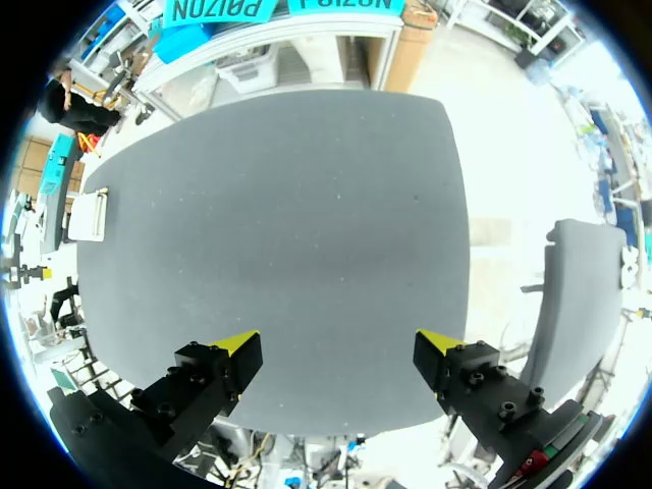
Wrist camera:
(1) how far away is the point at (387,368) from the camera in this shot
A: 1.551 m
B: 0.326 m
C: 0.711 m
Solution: B
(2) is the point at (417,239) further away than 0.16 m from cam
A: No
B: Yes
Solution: B
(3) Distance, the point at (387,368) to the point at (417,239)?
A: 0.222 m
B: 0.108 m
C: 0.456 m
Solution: A
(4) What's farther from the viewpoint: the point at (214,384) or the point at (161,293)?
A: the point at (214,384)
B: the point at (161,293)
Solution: B
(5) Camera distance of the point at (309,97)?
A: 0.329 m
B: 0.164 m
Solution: A
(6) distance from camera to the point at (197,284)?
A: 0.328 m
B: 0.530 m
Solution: A
